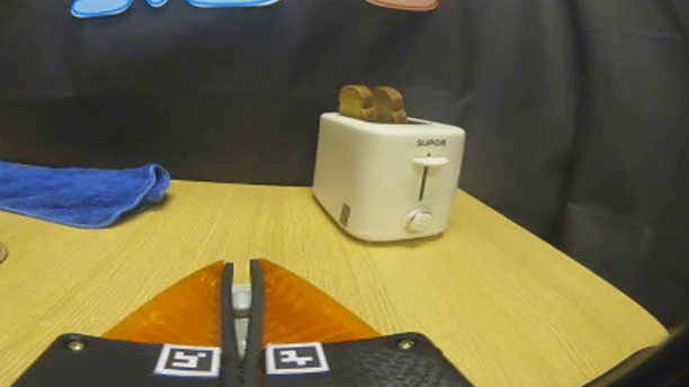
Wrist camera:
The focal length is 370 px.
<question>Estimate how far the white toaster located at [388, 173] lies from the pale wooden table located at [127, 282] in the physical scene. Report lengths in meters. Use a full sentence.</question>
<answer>Measured point to point, the pale wooden table located at [127, 282] and the white toaster located at [388, 173] are 0.276 meters apart.</answer>
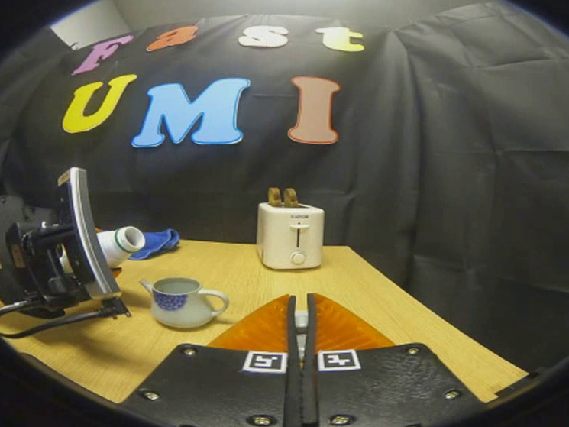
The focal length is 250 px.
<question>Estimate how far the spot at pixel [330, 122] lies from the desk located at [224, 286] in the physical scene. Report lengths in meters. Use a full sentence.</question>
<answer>Measured point to point, the desk located at [224, 286] and the spot at pixel [330, 122] are 0.614 meters apart.</answer>
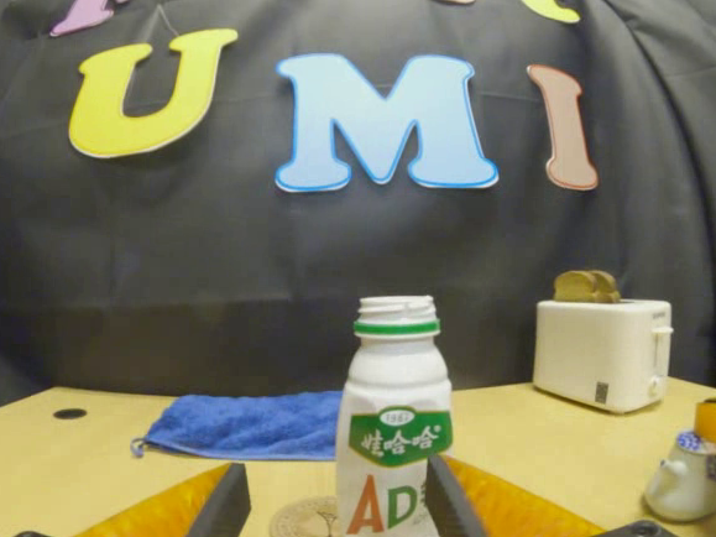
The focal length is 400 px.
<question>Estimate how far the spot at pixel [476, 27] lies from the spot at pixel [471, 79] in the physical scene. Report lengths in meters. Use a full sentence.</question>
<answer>Measured point to point, the spot at pixel [471, 79] and the spot at pixel [476, 27] are 0.183 meters apart.</answer>
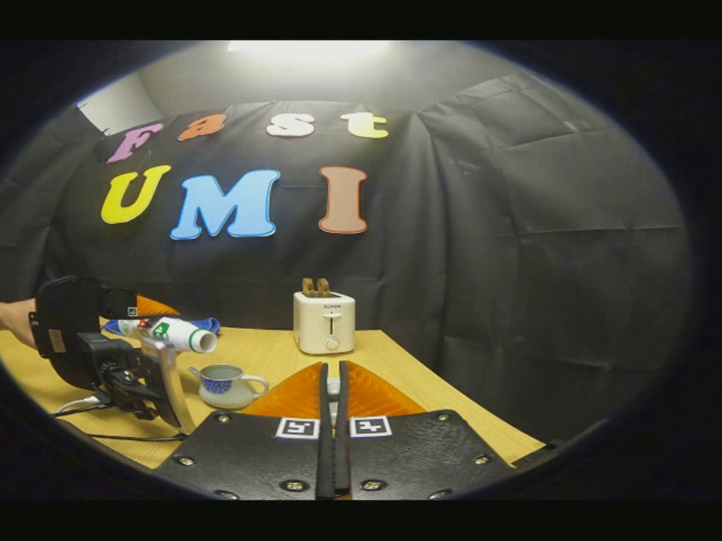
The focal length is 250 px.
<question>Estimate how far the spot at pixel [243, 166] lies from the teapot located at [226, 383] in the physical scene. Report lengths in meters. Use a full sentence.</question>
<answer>Measured point to point, the teapot located at [226, 383] and the spot at pixel [243, 166] are 0.785 meters apart.</answer>
